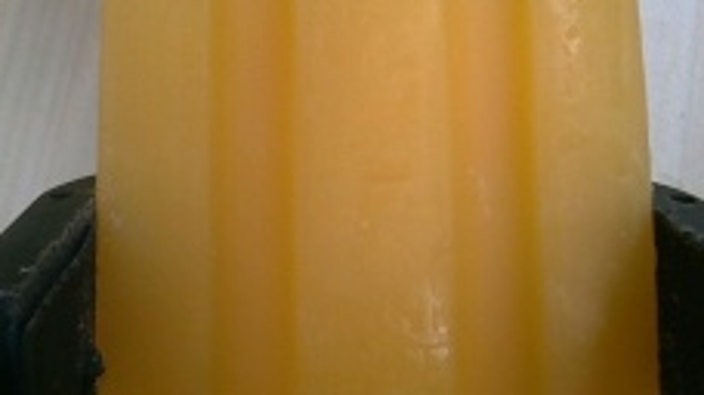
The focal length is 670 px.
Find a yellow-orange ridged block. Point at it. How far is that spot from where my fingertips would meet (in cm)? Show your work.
Where the fingertips would meet: pixel (359, 217), depth ≈ 11.4 cm
Yellow-orange ridged block: pixel (378, 307), depth ≈ 7.6 cm
Ahead = object depth - fingertip depth = 7.6 - 11.4 = -3.8 cm
Right of the fingertips ≈ -0.1 cm
Down from the fingertips ≈ 0.8 cm
Total distance = √(ahead² + right² + down²) = √((-3.8)² + (-0.1)² + 0.8²) = 3.9 cm
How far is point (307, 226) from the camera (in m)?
0.077
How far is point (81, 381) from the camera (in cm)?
7.9
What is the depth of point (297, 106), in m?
0.079
